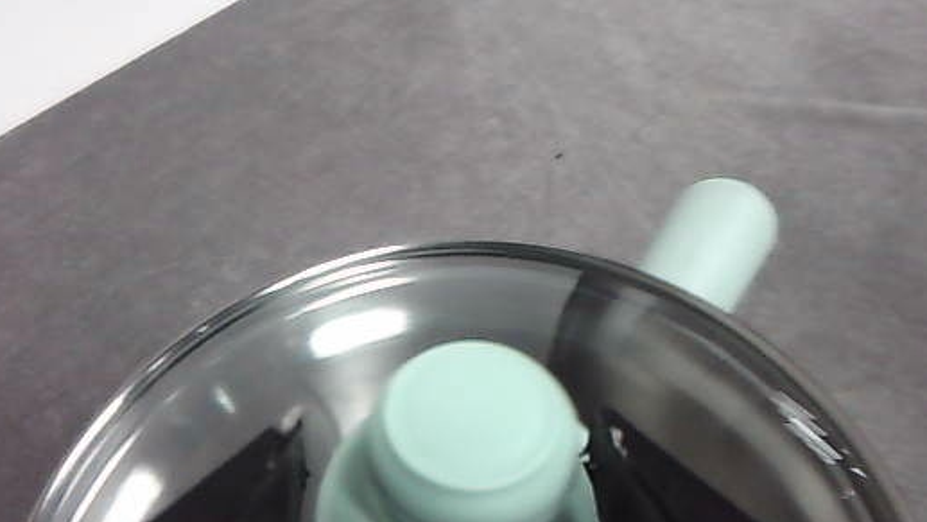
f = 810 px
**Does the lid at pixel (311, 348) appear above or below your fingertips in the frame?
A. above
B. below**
A.

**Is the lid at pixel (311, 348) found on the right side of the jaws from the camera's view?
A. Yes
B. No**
B.

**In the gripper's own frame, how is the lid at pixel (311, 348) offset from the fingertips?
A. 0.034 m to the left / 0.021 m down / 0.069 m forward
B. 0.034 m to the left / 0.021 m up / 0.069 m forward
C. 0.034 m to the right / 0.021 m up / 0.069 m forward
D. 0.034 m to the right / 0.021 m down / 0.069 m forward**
A.

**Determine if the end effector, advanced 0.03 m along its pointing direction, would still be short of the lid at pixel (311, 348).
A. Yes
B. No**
A.

